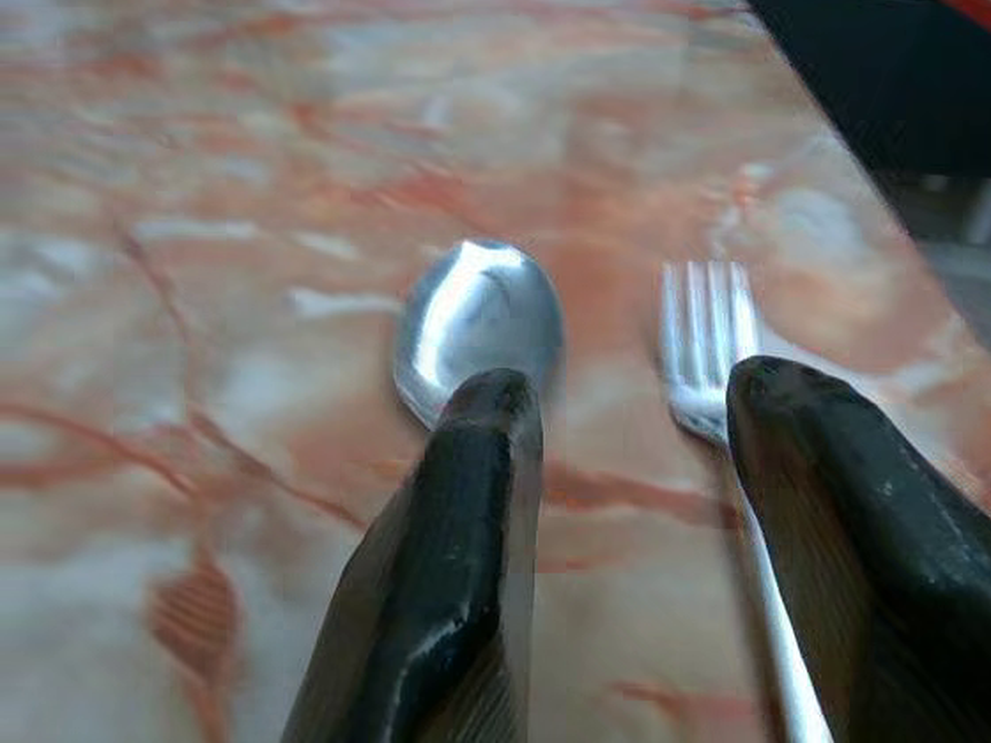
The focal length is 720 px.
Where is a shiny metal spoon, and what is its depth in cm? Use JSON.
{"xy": [480, 328], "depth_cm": 17.0}
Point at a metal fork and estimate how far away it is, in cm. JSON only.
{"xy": [708, 338], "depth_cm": 19.1}
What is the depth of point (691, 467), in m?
0.16
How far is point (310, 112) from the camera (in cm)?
29.4
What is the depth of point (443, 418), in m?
0.09
